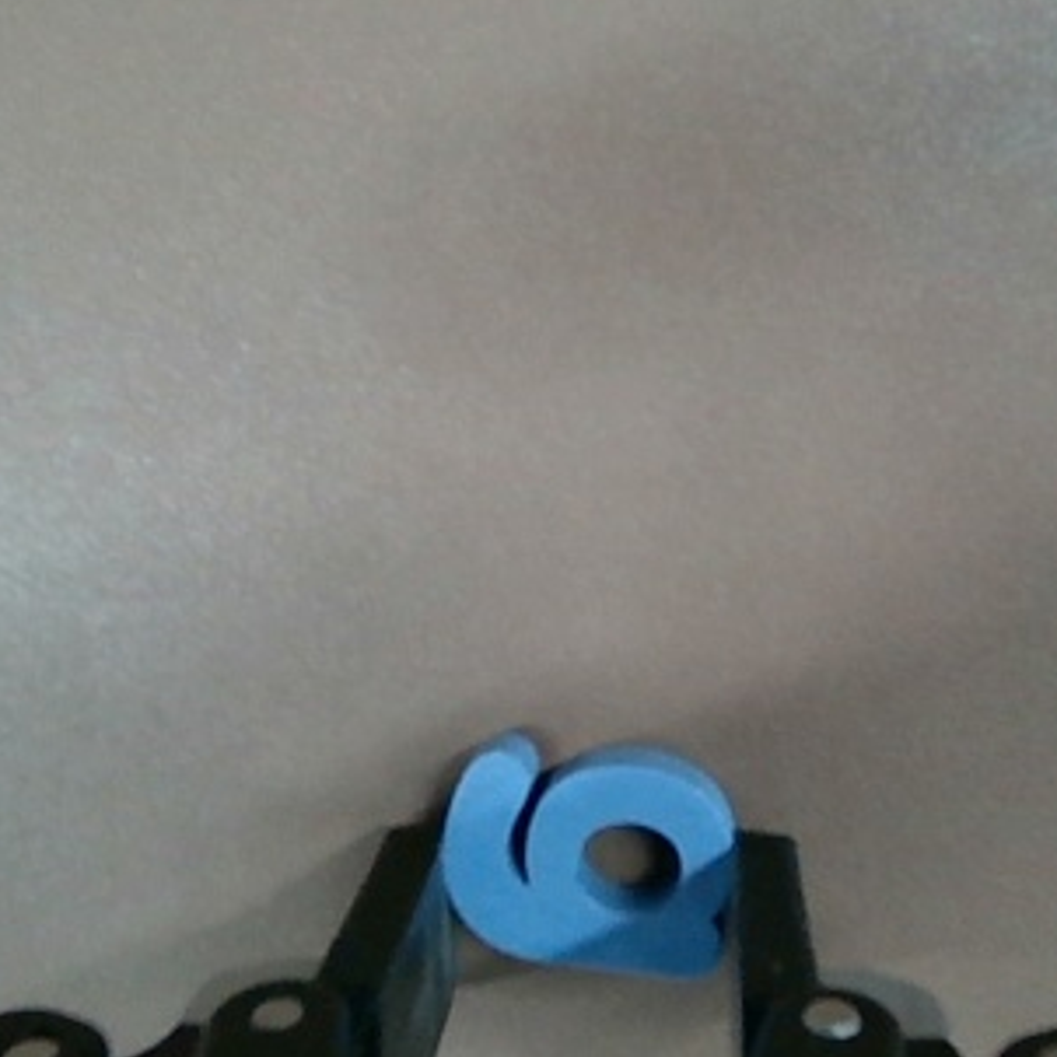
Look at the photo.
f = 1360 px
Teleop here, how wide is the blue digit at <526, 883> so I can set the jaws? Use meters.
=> Approximately 0.032 m.
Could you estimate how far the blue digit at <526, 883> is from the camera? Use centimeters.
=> Approximately 15.1 cm.
